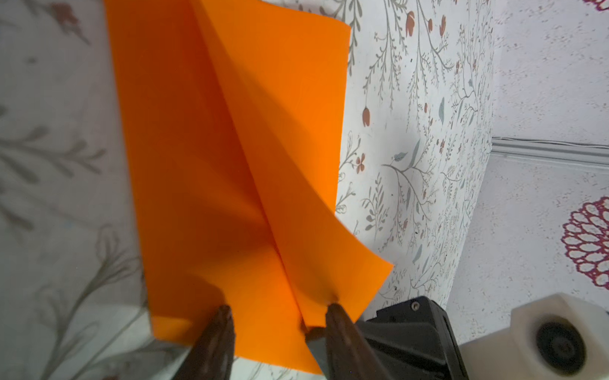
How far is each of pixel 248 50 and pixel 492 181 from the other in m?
0.865

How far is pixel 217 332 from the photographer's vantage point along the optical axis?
78mm

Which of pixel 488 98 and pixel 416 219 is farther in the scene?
pixel 488 98

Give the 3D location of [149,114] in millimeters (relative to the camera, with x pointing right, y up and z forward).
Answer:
(-40, 18, 61)

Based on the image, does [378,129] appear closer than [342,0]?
No

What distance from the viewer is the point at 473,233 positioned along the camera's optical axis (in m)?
0.747

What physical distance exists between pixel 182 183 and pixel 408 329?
15.3cm

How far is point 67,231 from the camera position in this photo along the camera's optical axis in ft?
0.178

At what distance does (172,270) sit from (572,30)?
2.078 ft

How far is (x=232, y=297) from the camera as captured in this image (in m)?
0.096

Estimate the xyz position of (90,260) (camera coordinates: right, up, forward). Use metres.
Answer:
(-0.054, -0.017, 0.059)

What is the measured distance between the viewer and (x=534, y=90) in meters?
0.557

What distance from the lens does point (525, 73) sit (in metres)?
0.523

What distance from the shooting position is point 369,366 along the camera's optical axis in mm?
66

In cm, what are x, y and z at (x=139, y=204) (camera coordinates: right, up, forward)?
(-4.5, -0.4, 6.5)

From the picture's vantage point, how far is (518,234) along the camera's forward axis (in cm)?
70.1

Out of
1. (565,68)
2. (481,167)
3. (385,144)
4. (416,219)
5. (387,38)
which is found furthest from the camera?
(481,167)

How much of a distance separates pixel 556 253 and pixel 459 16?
66.5 cm

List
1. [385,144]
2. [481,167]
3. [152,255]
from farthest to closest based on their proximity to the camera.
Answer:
[481,167] > [385,144] > [152,255]

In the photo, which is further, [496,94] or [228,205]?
[496,94]

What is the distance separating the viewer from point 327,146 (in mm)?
121

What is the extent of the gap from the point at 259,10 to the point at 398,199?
18.9 cm

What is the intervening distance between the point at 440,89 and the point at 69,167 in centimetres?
29.0
